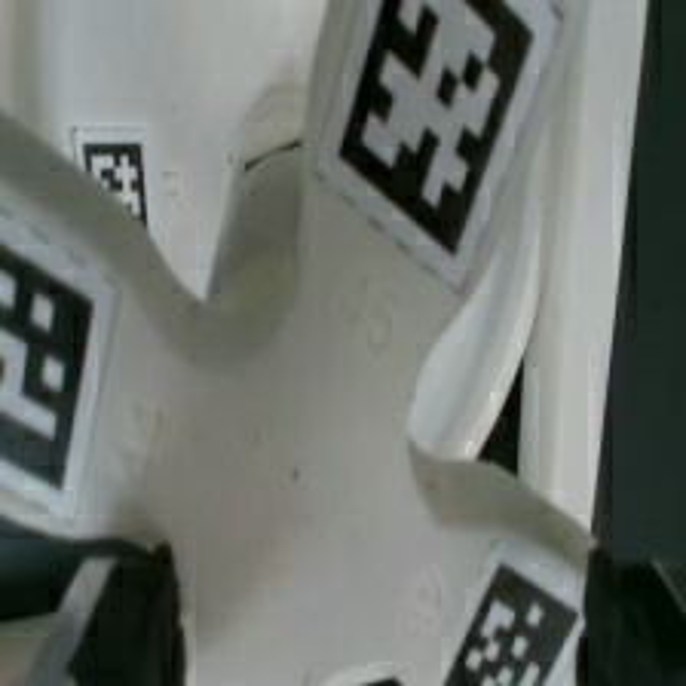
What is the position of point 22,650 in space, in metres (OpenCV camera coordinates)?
(-0.142, 0.077, 0.211)

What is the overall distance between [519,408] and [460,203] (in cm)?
16.9

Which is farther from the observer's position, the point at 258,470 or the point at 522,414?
the point at 522,414

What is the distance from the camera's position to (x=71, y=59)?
16.5 cm

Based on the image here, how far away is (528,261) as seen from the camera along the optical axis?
0.196 metres

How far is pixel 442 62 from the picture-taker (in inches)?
2.56

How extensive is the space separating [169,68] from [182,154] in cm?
1.7

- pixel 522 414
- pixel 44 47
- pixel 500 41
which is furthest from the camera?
pixel 522 414

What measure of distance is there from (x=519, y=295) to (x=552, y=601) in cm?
11.7

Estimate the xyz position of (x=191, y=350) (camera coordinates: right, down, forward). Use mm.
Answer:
(-22, 1, 68)

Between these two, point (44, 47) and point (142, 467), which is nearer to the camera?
point (142, 467)

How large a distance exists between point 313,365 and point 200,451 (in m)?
0.018

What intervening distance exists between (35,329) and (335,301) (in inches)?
1.70

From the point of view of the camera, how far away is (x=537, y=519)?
8.7cm

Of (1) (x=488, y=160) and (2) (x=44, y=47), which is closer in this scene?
(1) (x=488, y=160)

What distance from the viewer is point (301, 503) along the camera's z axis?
0.247 ft

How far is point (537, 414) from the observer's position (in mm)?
210

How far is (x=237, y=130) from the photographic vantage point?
0.177 metres

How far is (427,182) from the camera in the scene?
69mm

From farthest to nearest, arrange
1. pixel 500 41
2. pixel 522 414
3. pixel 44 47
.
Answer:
pixel 522 414, pixel 44 47, pixel 500 41

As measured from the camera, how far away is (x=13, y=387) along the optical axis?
0.233ft

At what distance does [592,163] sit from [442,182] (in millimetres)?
131

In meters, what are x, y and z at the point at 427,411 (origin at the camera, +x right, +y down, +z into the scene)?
(0.036, 0.019, 0.216)
